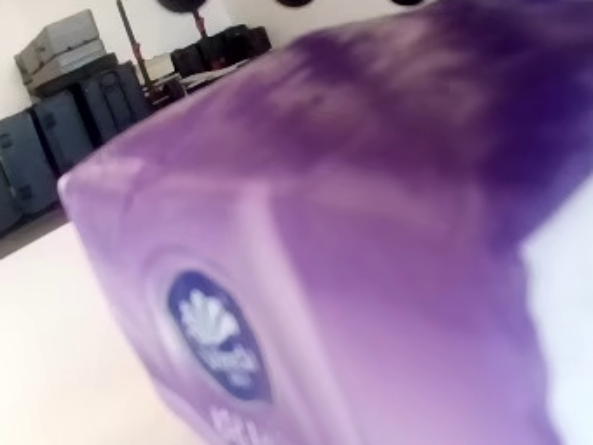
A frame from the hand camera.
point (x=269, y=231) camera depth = 7 cm
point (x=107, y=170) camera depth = 12 cm
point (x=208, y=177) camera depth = 8 cm
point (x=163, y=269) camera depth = 10 cm
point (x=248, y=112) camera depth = 10 cm
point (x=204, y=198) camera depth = 8 cm
